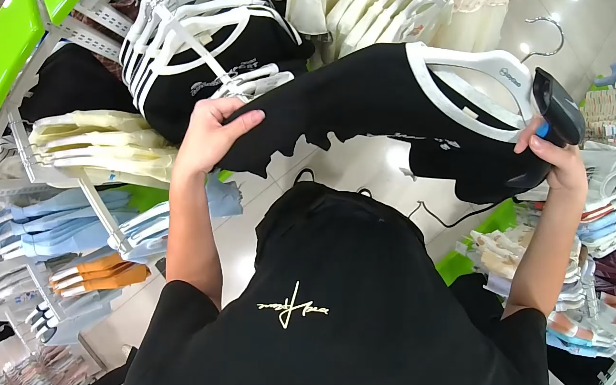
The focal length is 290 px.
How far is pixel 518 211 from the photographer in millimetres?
1207

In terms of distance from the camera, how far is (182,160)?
1.268ft

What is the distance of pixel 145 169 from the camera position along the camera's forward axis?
1.806ft

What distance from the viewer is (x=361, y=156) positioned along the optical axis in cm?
149.6

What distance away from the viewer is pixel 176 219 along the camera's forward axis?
40.7 cm

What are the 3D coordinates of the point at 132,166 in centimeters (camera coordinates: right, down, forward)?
(-35.7, -5.2, 52.2)

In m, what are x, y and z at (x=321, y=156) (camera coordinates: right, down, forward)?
(0.074, -0.192, 1.560)

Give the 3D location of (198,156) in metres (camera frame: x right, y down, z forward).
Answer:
(-0.150, -0.049, 0.382)

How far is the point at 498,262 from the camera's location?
0.768m

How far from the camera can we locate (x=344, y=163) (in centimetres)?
153.4

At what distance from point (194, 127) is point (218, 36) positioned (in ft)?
0.830

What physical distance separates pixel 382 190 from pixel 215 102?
1243 mm

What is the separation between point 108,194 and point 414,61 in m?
1.170

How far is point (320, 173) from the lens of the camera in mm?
1569

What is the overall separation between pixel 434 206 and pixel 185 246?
1.389 m

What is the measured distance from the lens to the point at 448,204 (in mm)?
1533

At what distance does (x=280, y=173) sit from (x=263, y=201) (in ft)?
0.568
